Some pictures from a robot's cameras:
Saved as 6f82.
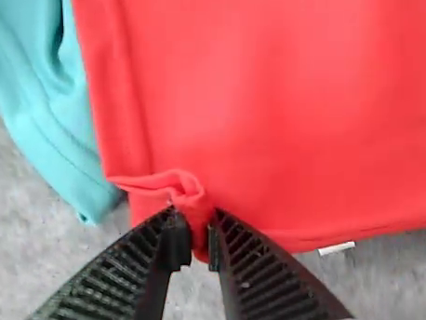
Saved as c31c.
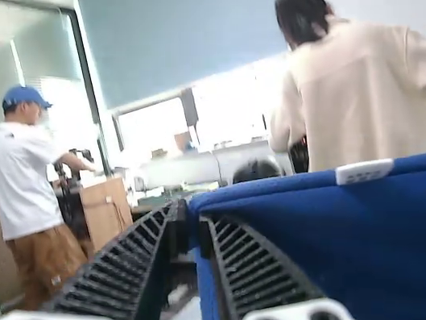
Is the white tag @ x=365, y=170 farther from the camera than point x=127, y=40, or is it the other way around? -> Point x=127, y=40.
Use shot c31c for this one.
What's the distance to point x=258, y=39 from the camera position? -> 244.3 cm.
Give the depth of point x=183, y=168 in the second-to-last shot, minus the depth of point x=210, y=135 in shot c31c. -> -255.6 cm.
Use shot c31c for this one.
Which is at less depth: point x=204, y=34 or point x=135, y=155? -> Point x=204, y=34.
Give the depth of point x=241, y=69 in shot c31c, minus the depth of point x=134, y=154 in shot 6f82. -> 237.7 cm.
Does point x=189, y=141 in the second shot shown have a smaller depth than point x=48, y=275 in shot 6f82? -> No.
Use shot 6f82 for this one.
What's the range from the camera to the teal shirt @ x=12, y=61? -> 16.4 cm.
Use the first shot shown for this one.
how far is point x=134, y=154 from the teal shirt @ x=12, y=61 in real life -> 6.3 cm.
